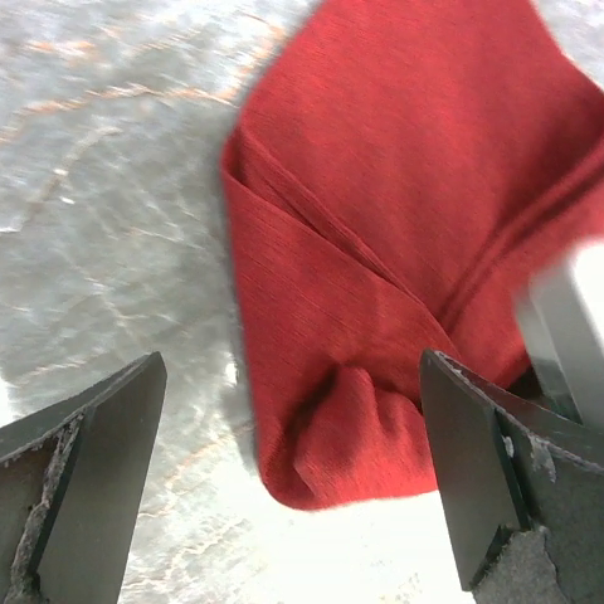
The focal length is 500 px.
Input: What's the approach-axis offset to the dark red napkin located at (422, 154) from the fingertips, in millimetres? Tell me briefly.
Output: Looks like 123 mm.
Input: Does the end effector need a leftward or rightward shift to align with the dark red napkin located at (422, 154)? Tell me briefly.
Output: It's right for the dark red napkin located at (422, 154).
